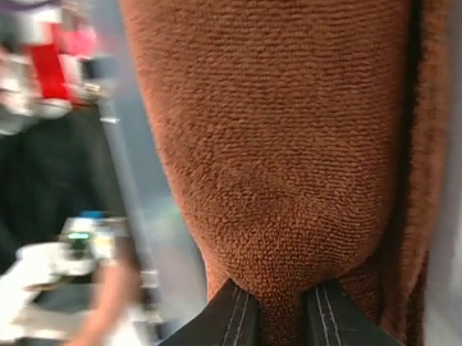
The left/right displacement of the brown towel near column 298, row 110 relative to the tool tip is 0.2 inches right.
In this image, the depth of the brown towel is roughly 4.1 inches.
